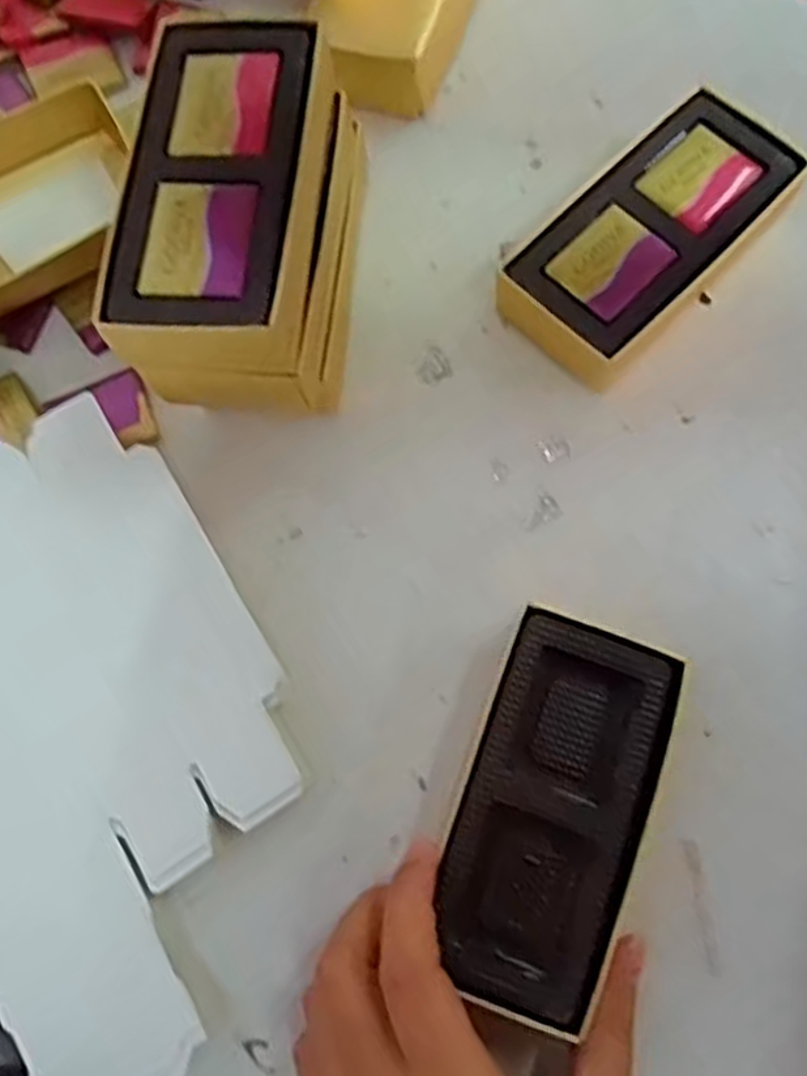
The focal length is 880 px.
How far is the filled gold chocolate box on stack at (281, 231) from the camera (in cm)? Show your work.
Edges: (242, 18), (191, 368)
Actual size ≈ 11.4 cm
Size in the image = √((242 - 191)² + (368 - 18)²) = 354 px
Depth = focal length × actual size / size in the image = 880 × 11.4 / 354 = 28.3 cm
